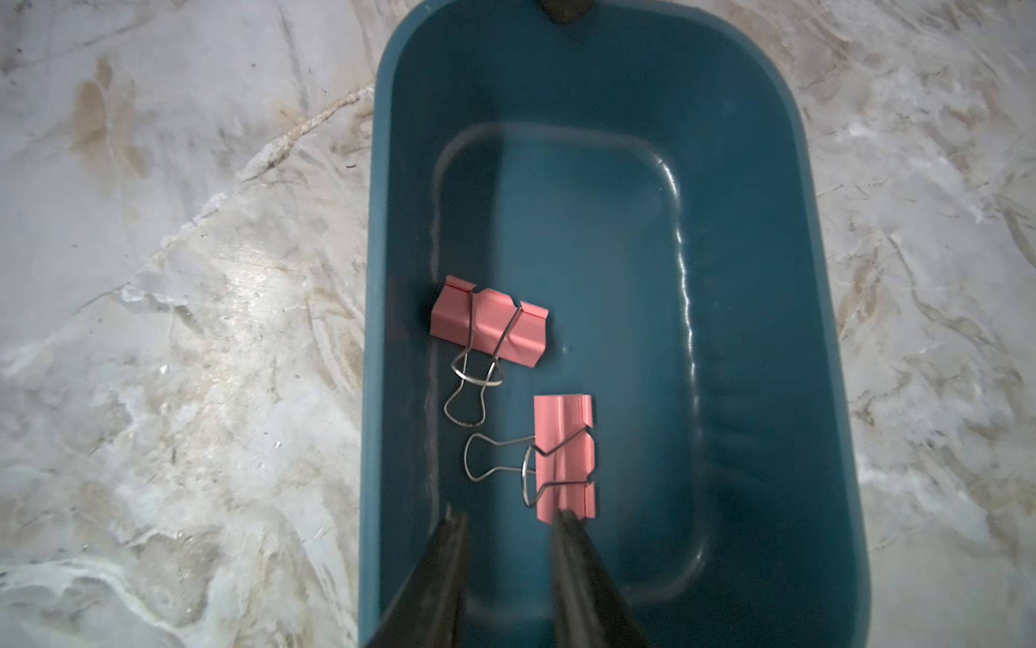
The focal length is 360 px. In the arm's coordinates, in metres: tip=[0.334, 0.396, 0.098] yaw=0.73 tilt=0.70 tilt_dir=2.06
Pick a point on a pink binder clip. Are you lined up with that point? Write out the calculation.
Pink binder clip: at (480, 320)
Spot straight below the gripper: (481, 475)
Error right in the image ≈ -0.005 m
Error up in the image ≈ 0.063 m
Image right, in the arm's axes = (cos(yaw), sin(yaw)) = (cos(0.73), sin(0.73)) = (0.745, 0.667)
Image up, in the arm's axes = (-sin(yaw), cos(yaw)) = (-0.667, 0.745)
Move = error right * image right + error up * image up = -0.005 * (0.745, 0.667) + 0.063 * (-0.667, 0.745) = (-0.046, 0.044) m
New position = tip + move = (0.334, 0.396) + (-0.046, 0.044) = (0.288, 0.440) m
Length of the move = sqrt((-0.046)^2 + 0.044^2) = 0.064 m
Lined up (within 0.02 m)? 0.064 >= 0.02, so no
